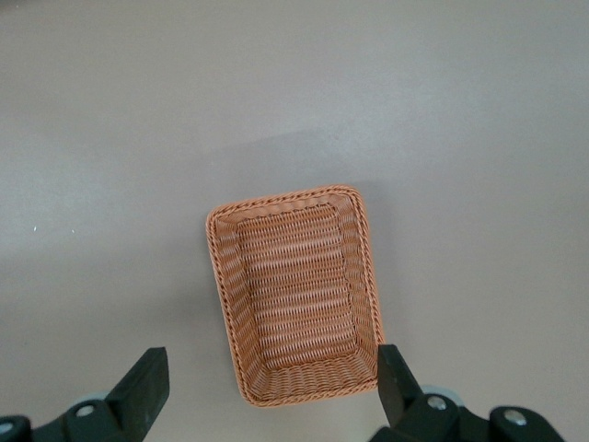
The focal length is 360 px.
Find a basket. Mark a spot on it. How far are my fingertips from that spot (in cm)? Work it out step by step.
Where the fingertips would meet: at (273, 352), depth ≈ 16.4 cm
Basket: at (291, 258), depth ≈ 60.4 cm
Ahead = object depth − fingertip depth = 60.4 − 16.4 = 44.0 cm
Right of the fingertips ≈ 0.2 cm
Down from the fingertips ≈ 0.1 cm
Total distance = √(ahead² + right² + down²) = √(44.0² + 0.2² + 0.1²) = 44.0 cm
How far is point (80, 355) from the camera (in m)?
0.64
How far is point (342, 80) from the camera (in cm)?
56.5
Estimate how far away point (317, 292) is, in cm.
61.2
